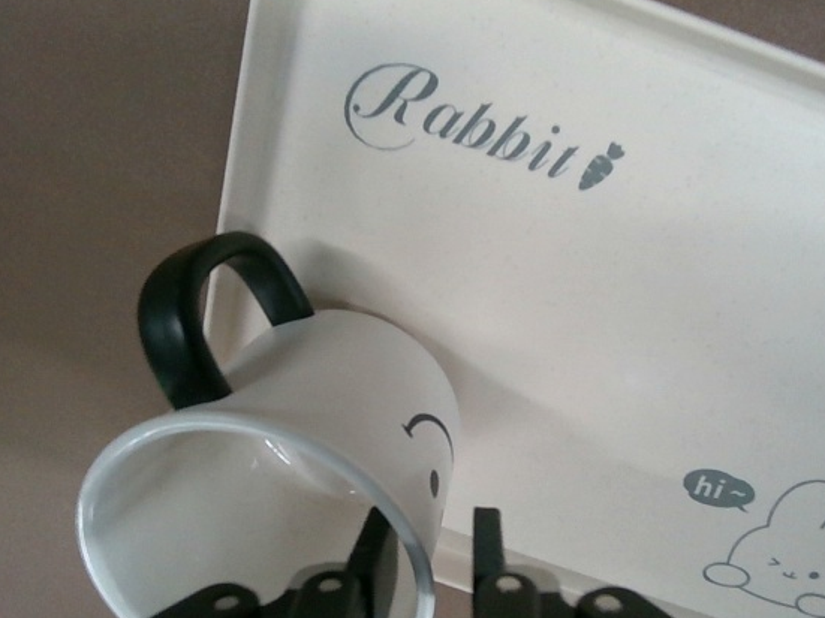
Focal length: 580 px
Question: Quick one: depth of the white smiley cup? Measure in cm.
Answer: 20.1 cm

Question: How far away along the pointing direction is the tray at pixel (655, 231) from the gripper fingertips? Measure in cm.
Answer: 3.1 cm

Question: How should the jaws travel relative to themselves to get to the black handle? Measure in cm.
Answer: Left 5.8 cm, up 5.8 cm, back 2.0 cm

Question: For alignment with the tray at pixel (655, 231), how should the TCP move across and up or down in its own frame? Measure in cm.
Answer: Right 7.0 cm, up 9.6 cm

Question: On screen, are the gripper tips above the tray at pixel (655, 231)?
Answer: No

